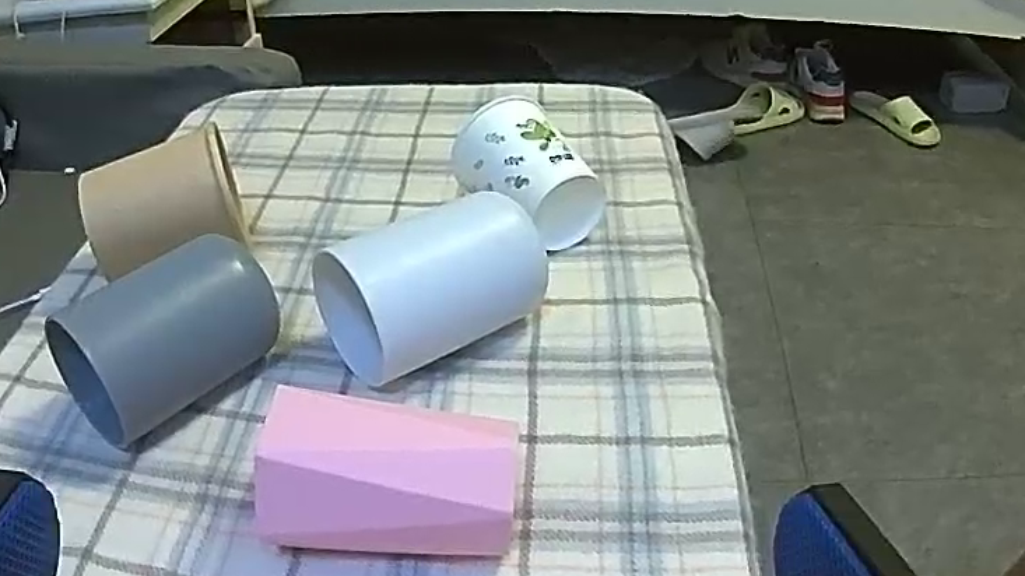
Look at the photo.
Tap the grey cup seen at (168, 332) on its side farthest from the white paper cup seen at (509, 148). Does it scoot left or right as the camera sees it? right
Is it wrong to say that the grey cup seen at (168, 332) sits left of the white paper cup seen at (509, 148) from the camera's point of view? no
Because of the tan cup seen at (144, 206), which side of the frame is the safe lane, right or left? right
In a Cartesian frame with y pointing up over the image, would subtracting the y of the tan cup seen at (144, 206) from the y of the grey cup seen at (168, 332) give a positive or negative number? negative
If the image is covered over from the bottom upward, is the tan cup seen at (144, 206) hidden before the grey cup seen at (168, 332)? no
